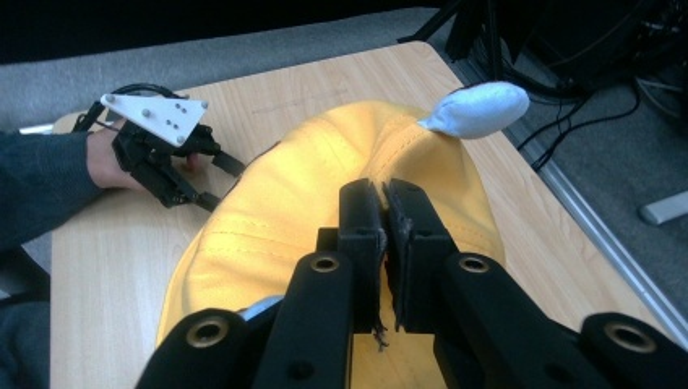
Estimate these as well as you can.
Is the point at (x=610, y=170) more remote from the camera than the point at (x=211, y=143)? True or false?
true
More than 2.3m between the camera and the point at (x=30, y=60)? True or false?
false
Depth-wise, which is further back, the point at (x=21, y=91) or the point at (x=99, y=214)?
Of the two, the point at (x=21, y=91) and the point at (x=99, y=214), the farther is the point at (x=21, y=91).
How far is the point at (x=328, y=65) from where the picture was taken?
From the viewpoint of this photo, the point at (x=328, y=65) is 0.58m away.
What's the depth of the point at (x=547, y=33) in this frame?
The point at (x=547, y=33) has a depth from the camera of 1.33m.
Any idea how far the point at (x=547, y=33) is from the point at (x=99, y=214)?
As the crow flies, the point at (x=547, y=33) to the point at (x=99, y=214) is 1.54m.
